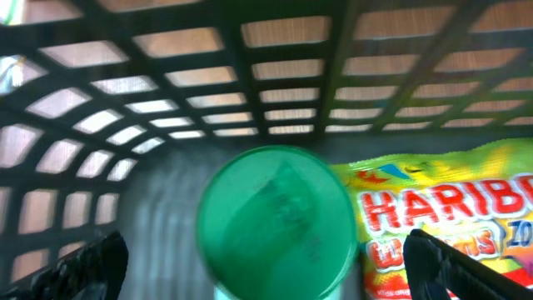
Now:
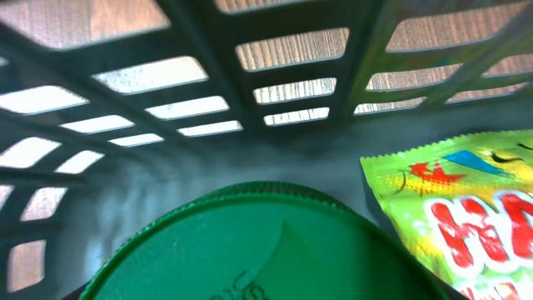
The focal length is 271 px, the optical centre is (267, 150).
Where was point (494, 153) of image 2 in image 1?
[407, 167]
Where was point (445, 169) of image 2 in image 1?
[376, 175]
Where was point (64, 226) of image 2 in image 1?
[127, 187]
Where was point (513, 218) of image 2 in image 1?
[407, 204]
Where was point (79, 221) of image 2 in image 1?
[136, 186]
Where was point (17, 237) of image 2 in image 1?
[104, 189]
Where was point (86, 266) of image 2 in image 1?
[136, 218]
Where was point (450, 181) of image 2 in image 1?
[378, 182]
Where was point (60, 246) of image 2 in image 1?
[123, 201]
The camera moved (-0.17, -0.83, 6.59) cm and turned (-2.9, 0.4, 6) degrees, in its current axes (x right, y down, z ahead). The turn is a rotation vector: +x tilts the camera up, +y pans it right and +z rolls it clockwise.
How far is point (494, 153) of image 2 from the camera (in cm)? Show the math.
Same point in image 1: (407, 167)
Lens distortion: small
With the camera's turn undone = (407, 167) rotated by (2.9, -0.4, -6) degrees = (405, 139)
Parallax in x = 405 - 494 = -89 px
Pixels from centre = 405 - 267 = 138 px
Depth = (focal length * move right - pixels from centre * move ahead) / parallax = (271 * (-0.17) - 138 * 6.59) / (-89) = (-46.07 - 909.42) / (-89) = -955.49 / (-89) = 10.7 cm
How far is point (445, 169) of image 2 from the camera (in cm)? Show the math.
Same point in image 1: (376, 175)
Lens distortion: small
With the camera's turn undone = (376, 175) rotated by (2.9, -0.4, -6) degrees = (375, 150)
Parallax in x = 375 - 445 = -70 px
Pixels from centre = 375 - 267 = 108 px
Depth = (focal length * move right - pixels from centre * move ahead) / parallax = (271 * (-0.17) - 108 * 6.59) / (-70) = (-46.07 - 711.72) / (-70) = -757.79 / (-70) = 10.8 cm
